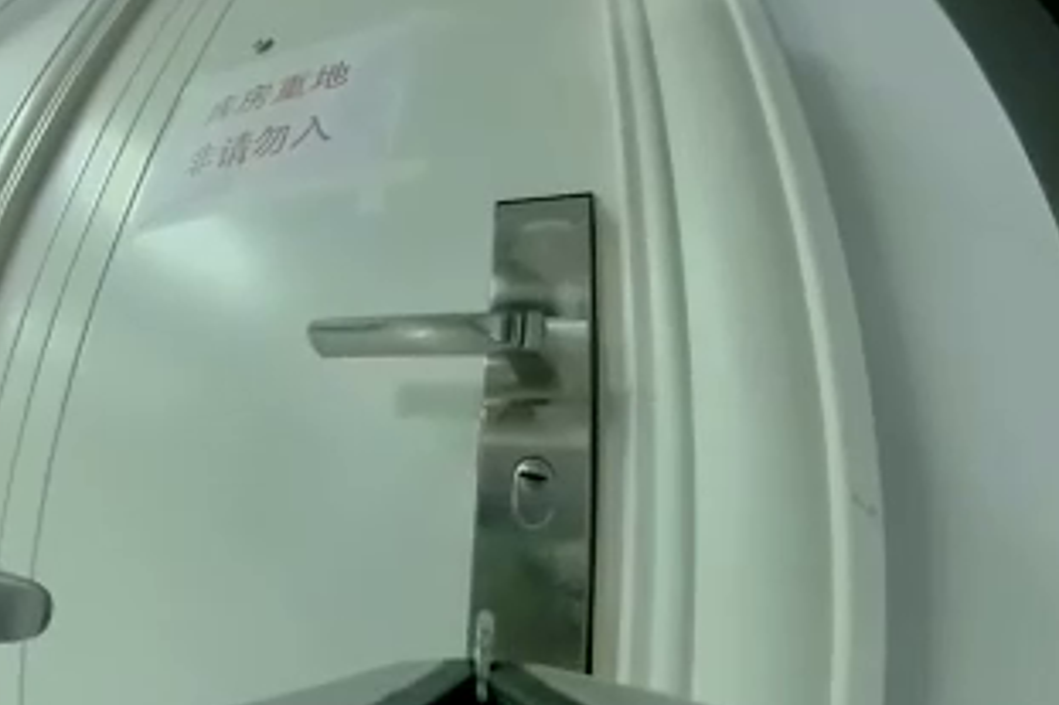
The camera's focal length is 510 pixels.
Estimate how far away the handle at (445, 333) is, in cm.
28.4
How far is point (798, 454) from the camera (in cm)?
21.3
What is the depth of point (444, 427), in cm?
31.7
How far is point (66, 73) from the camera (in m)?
0.646
